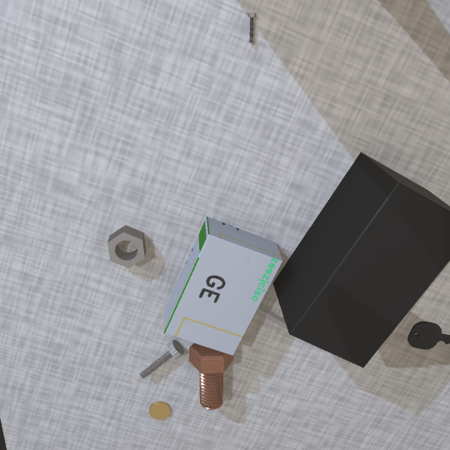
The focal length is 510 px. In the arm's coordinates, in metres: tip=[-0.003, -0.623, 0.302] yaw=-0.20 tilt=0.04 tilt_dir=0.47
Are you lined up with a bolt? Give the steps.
Bolt: pixel (252, 27)
Spot straight below the gripper: (200, 121)
Error right in the picture ≈ 0.033 m
Error up in the picture ≈ 0.061 m
Picture right, in the arm's axes = (cos(yaw), sin(yaw)) = (cos(-0.20), sin(-0.20)) = (0.980, -0.199)
Picture up, in the arm's axes = (-sin(yaw), cos(yaw)) = (0.199, 0.980)
Move = error right · picture right + error up · picture up = 0.033 · (0.980, -0.199) + 0.061 · (0.199, 0.980) = (0.044, 0.053) m
Goal = tip + move = (-0.003, -0.623) + (0.044, 0.053) = (0.041, -0.570) m
Length of the move = √(0.044² + 0.053²) = 0.069 m
Lined up (within 0.02 m)? 0.069 ≥ 0.02, so no
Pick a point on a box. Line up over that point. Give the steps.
Box: pixel (221, 287)
Spot straight below the gripper: (200, 121)
Error right in the picture ≈ 0.014 m
Error up in the picture ≈ -0.111 m
Picture right, in the arm's axes = (cos(yaw), sin(yaw)) = (cos(-0.20), sin(-0.20)) = (0.980, -0.199)
Picture up, in the arm's axes = (-sin(yaw), cos(yaw)) = (0.199, 0.980)
Move = error right · picture right + error up · picture up = 0.014 · (0.980, -0.199) + (-0.111) · (0.199, 0.980) = (-0.008, -0.112) m
Goal = tip + move = (-0.003, -0.623) + (-0.008, -0.112) = (-0.011, -0.735) m
Length of the move = √((-0.008)² + (-0.112)²) = 0.112 m
Lined up already (within 0.02 m)? 0.112 ≥ 0.02, so no
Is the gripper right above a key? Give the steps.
Key: pixel (432, 336)
Spot straight below the gripper: (200, 121)
Error right in the picture ≈ 0.195 m
Error up in the picture ≈ -0.178 m
Picture right, in the arm's axes = (cos(yaw), sin(yaw)) = (cos(-0.20), sin(-0.20)) = (0.980, -0.199)
Picture up, in the arm's axes = (-sin(yaw), cos(yaw)) = (0.199, 0.980)
Move = error right · picture right + error up · picture up = 0.195 · (0.980, -0.199) + (-0.178) · (0.199, 0.980) = (0.156, -0.213) m
Goal = tip + move = (-0.003, -0.623) + (0.156, -0.213) = (0.153, -0.836) m
Length of the move = √(0.156² + (-0.213)²) = 0.264 m
Lined up (within 0.02 m)? 0.264 ≥ 0.02, so no
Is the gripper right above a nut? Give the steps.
Nut: pixel (124, 256)
Spot straight below the gripper: (200, 121)
Error right in the picture ≈ -0.056 m
Error up in the picture ≈ -0.100 m
Picture right, in the arm's axes = (cos(yaw), sin(yaw)) = (cos(-0.20), sin(-0.20)) = (0.980, -0.199)
Picture up, in the arm's axes = (-sin(yaw), cos(yaw)) = (0.199, 0.980)
Move = error right · picture right + error up · picture up = -0.056 · (0.980, -0.199) + (-0.100) · (0.199, 0.980) = (-0.075, -0.087) m
Goal = tip + move = (-0.003, -0.623) + (-0.075, -0.087) = (-0.078, -0.710) m
Length of the move = √((-0.075)² + (-0.087)²) = 0.115 m
Lined up (within 0.02 m)? 0.115 ≥ 0.02, so no
